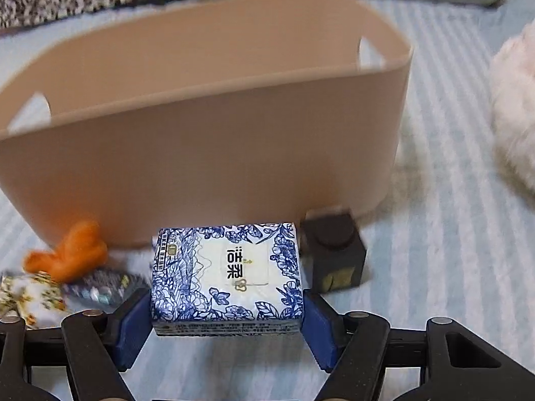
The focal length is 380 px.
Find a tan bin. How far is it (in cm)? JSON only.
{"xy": [209, 154], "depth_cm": 19.5}
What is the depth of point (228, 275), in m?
0.126
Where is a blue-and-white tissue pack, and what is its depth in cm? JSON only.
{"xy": [227, 276], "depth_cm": 12.6}
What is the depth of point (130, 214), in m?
0.230
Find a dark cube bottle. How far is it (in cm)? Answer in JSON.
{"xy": [333, 255], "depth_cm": 19.7}
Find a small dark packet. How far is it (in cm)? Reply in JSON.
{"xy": [105, 286], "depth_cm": 21.6}
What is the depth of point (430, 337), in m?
0.079
